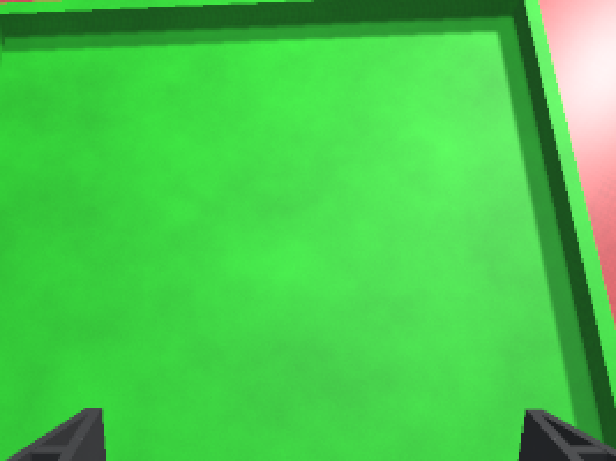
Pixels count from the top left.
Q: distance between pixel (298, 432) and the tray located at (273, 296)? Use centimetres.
6.5
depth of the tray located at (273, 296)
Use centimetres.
29.0
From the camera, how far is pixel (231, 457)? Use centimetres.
25.5
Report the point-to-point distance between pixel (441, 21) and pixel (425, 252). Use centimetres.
14.4
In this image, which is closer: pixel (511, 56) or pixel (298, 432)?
pixel (298, 432)
